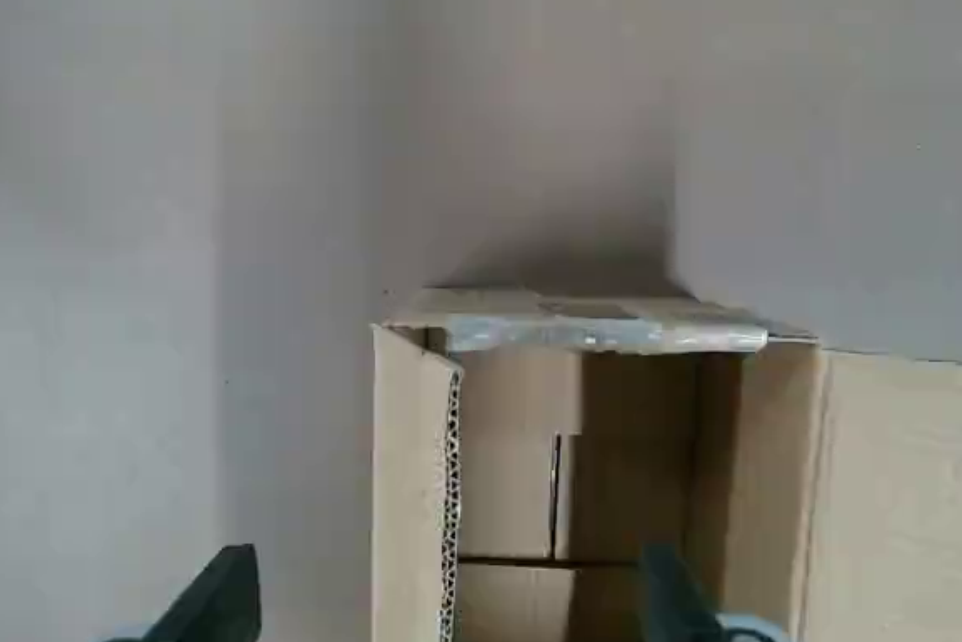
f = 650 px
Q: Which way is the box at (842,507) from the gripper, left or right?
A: Right.
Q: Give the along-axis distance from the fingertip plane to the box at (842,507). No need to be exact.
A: 17 centimetres.
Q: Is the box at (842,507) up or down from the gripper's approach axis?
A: Down.
